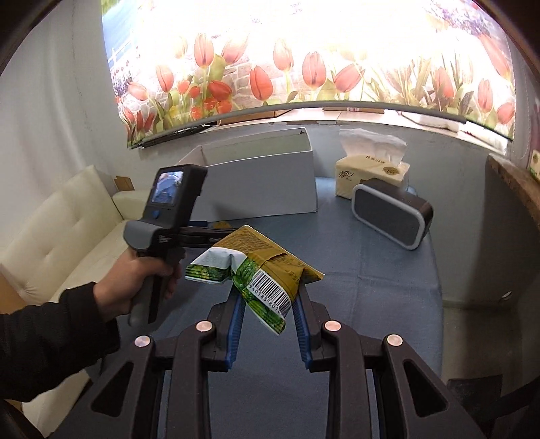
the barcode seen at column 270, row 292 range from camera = 3.9 inches.
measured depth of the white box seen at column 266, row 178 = 13.7 inches.
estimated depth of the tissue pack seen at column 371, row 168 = 12.8 inches.
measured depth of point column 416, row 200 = 9.7 inches.
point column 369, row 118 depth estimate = 18.0 inches.
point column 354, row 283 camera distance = 9.8 inches.
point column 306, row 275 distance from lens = 4.9 inches.
